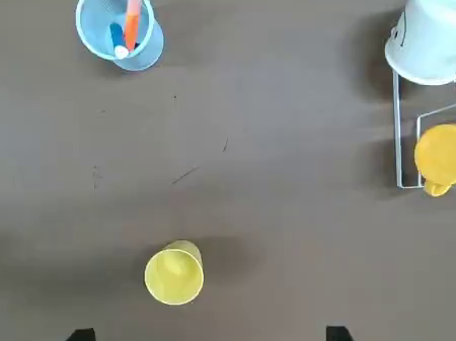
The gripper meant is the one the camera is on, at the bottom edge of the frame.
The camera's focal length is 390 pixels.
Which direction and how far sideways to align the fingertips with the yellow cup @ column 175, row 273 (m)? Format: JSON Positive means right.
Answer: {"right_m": -0.081}
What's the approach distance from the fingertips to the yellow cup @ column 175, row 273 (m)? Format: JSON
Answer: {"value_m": 0.403}
